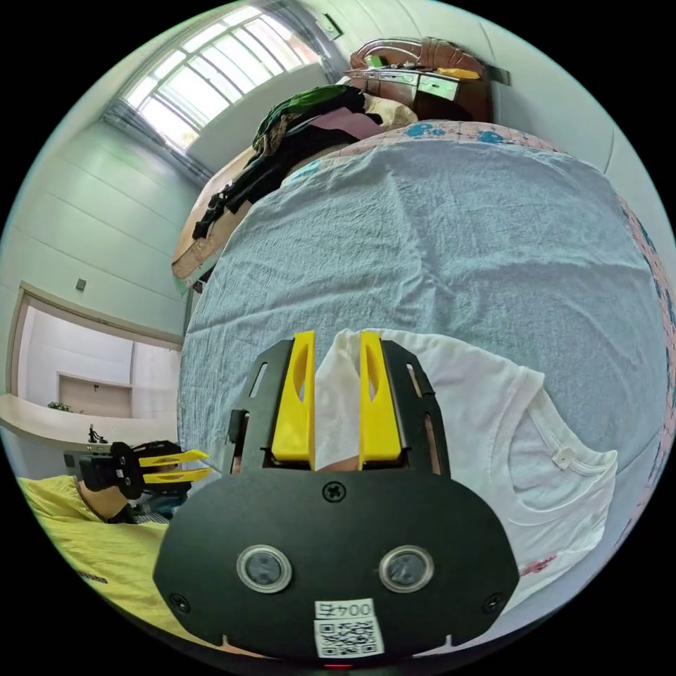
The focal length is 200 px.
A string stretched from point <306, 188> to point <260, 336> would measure 11.9 in.
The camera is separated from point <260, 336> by 11.7 in.
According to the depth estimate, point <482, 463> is 5.7 in from the camera.
